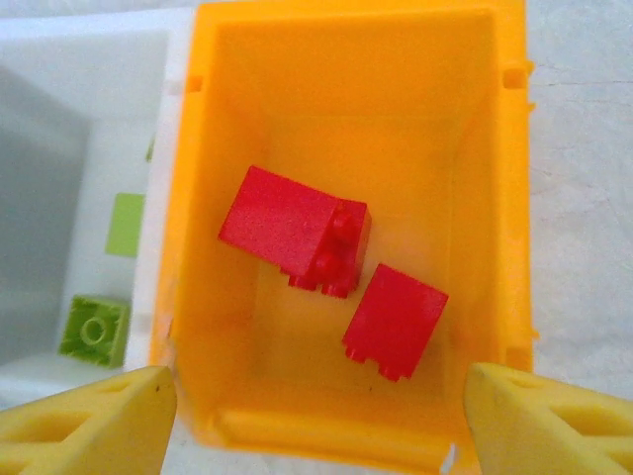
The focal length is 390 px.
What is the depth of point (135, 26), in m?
0.157
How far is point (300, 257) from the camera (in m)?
0.141
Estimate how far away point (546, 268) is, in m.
0.186
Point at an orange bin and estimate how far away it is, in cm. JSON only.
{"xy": [392, 108], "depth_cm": 19.2}
